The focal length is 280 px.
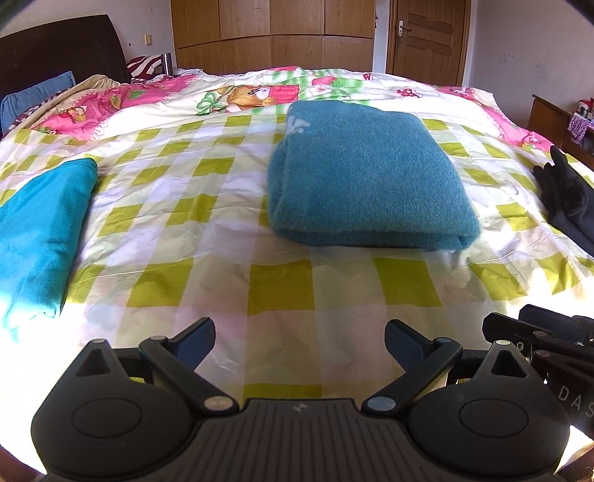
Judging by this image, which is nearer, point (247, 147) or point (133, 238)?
point (133, 238)

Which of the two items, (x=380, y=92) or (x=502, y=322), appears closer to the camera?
(x=502, y=322)

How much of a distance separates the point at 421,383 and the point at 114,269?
27.9cm

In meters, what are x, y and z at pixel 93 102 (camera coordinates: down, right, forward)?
(-0.474, -0.626, 0.564)

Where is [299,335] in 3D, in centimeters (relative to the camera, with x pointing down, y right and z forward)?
(5.6, 0.0, 19.5)

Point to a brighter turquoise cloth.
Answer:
(40, 237)

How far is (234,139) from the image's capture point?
459 mm

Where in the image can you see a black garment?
[568, 196]

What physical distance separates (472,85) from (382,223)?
3.229 m

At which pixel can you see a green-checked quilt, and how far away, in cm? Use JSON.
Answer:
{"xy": [208, 207], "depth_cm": 30.0}

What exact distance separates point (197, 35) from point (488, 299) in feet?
8.405

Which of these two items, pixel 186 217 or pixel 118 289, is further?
pixel 186 217

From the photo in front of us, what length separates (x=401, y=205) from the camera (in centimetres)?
22.8

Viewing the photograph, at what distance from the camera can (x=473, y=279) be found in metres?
0.231

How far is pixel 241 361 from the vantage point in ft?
0.597

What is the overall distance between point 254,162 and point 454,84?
123.39 inches

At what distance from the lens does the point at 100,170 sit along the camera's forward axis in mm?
416

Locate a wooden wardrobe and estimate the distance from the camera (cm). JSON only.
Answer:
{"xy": [274, 33], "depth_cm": 164.9}

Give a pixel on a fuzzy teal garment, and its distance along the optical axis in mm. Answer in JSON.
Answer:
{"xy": [367, 174], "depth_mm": 255}

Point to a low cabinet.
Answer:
[549, 118]

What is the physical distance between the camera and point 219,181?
0.345m

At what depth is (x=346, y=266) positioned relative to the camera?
0.770 feet

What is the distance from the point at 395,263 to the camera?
241 mm
